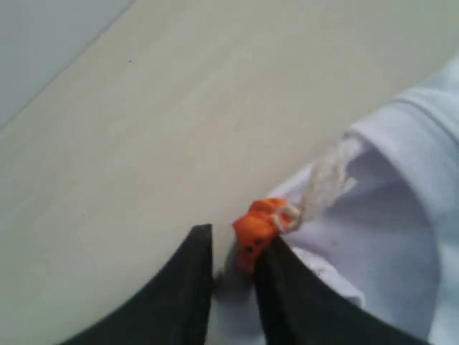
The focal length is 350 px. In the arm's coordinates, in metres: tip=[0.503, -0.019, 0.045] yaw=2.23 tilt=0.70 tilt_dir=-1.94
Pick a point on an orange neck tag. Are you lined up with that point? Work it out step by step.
Orange neck tag: at (259, 223)
Going straight down, the gripper lands at: (286, 246)
Gap right in the picture ~ 0.015 m (as if seen from straight overhead; perspective puts the point's pixel left of the landing spot)
Gap up in the picture ~ 0.009 m
Picture right, in the arm's axes = (cos(yaw), sin(yaw)) = (cos(2.23), sin(2.23)) = (-0.612, 0.790)
Picture up, in the arm's axes = (-sin(yaw), cos(yaw)) = (-0.790, -0.612)
Move = gap right * picture right + gap up * picture up = 0.015 * (-0.612, 0.790) + 0.009 * (-0.790, -0.612) = (-0.016, 0.006) m
Target = tip + move = (0.503, -0.019) + (-0.016, 0.006) = (0.487, -0.013) m
Distance to move = sqrt((-0.016)**2 + 0.006**2) = 0.017 m
Lined up (within 0.02 m)? 0.017 < 0.02, so yes
